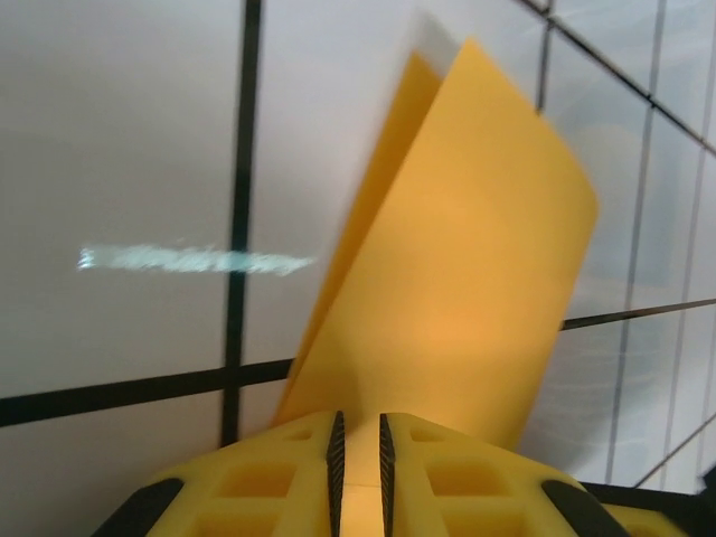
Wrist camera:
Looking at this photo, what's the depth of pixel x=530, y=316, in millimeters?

147

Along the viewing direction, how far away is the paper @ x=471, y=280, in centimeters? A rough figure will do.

12

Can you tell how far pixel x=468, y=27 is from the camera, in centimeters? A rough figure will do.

11

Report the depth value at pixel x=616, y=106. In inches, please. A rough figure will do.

7

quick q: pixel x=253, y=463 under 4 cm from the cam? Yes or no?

no

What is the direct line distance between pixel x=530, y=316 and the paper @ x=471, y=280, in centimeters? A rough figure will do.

4

